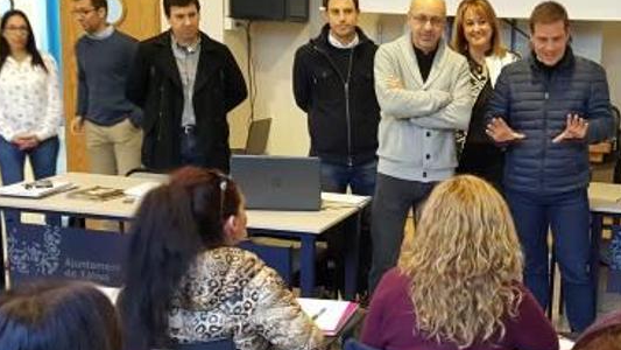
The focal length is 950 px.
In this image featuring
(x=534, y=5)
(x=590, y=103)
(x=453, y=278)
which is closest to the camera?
(x=453, y=278)

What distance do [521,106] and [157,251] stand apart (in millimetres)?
2080

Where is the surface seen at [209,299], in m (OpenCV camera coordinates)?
(-0.24, 0.30, 2.26)

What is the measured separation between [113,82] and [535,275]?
2672mm

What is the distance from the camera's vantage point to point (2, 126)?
538cm

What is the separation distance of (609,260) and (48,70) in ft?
10.5

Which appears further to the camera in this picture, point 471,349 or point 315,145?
point 315,145

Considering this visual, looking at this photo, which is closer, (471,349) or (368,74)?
(471,349)

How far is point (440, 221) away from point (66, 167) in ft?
18.9

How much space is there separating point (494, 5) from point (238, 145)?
2.05 meters

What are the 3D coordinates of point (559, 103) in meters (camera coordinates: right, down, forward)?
(1.00, -0.29, 3.79)

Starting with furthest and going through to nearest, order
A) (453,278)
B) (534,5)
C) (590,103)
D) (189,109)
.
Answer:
1. (534,5)
2. (189,109)
3. (590,103)
4. (453,278)

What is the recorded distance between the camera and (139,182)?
4460mm

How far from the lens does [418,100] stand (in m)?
3.84

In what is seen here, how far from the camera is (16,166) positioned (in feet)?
17.8

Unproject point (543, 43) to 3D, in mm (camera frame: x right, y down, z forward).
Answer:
(922, -519, 3753)

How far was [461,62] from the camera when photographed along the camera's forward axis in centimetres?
397

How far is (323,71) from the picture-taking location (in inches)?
173

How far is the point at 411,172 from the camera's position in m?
3.98

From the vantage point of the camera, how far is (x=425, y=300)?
2.14 meters

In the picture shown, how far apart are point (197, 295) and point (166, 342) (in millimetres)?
132

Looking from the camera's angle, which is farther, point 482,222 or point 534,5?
point 534,5

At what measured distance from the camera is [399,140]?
13.1 ft
